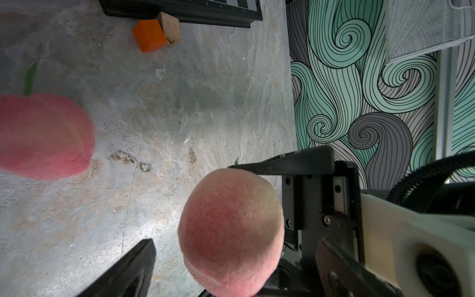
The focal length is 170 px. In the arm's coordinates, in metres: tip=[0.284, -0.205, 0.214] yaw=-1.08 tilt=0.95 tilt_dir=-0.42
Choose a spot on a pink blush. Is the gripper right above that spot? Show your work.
Pink blush: at (231, 231)
Spot straight below the gripper: (234, 245)
Offset right in the picture ≈ -0.001 m
Offset up in the picture ≈ 0.009 m
Picture right, in the arm's axes = (cos(yaw), sin(yaw)) = (cos(-1.08), sin(-1.08)) = (0.471, -0.882)
Picture up, in the arm's axes = (-sin(yaw), cos(yaw)) = (0.882, 0.471)
Move = offset right * picture right + offset up * picture up = -0.001 * (0.471, -0.882) + 0.009 * (0.882, 0.471) = (0.007, 0.005) m
New position = tip + move = (0.284, -0.205) + (0.007, 0.005) = (0.291, -0.200) m
Distance to move = sqrt(0.007^2 + 0.005^2) = 0.009 m
Lined up (within 0.02 m)? 0.009 < 0.02, so yes
